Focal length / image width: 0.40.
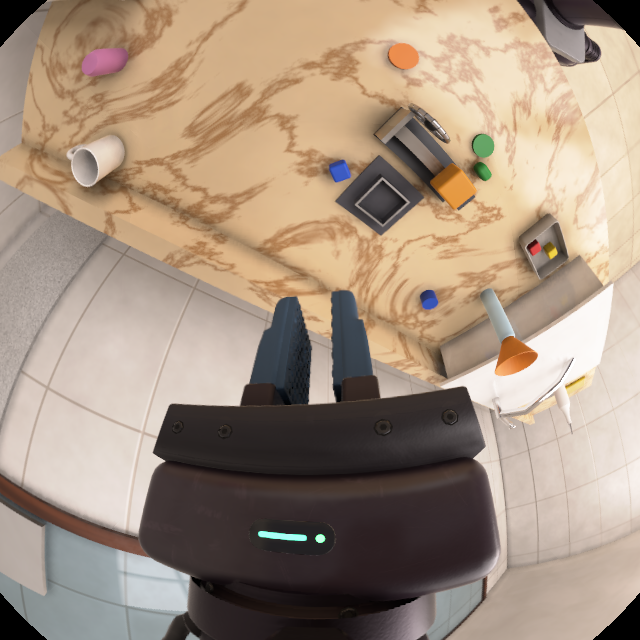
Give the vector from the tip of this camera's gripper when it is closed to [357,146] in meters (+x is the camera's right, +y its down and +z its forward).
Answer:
(0.053, -0.250, 0.171)

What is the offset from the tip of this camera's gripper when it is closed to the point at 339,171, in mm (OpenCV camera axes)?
(27, -209, 181)

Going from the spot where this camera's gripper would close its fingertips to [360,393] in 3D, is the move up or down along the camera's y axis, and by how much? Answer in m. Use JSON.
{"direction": "down", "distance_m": 0.021}

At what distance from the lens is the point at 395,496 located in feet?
0.144

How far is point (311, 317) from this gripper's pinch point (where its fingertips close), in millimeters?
351

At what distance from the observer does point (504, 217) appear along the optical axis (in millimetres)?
361

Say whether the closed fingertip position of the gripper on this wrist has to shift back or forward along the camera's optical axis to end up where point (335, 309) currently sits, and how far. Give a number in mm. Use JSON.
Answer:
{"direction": "back", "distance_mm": 24}

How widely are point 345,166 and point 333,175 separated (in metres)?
0.022

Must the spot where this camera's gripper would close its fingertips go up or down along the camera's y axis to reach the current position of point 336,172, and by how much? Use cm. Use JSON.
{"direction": "up", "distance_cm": 20.8}

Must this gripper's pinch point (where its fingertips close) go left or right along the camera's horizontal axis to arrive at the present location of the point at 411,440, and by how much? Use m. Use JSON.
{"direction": "right", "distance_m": 0.022}

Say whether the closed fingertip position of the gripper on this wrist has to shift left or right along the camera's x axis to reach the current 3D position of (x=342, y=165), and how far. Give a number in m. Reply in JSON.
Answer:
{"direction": "right", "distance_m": 0.031}

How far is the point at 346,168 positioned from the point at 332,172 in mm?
21

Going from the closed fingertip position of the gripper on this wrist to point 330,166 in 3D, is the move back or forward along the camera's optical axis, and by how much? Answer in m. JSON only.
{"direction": "forward", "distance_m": 0.182}

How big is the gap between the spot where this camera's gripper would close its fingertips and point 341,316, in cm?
3.0

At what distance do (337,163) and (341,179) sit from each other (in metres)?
0.025

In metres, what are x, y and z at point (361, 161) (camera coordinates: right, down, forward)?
(0.061, -0.234, 0.320)

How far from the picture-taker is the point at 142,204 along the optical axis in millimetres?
334

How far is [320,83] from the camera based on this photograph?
22.9 centimetres

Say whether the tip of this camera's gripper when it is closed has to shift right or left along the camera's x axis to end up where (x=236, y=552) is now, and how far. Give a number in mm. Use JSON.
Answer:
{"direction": "left", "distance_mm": 19}

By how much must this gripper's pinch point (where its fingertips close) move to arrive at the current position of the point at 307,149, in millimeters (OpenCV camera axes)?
(-18, -247, 177)
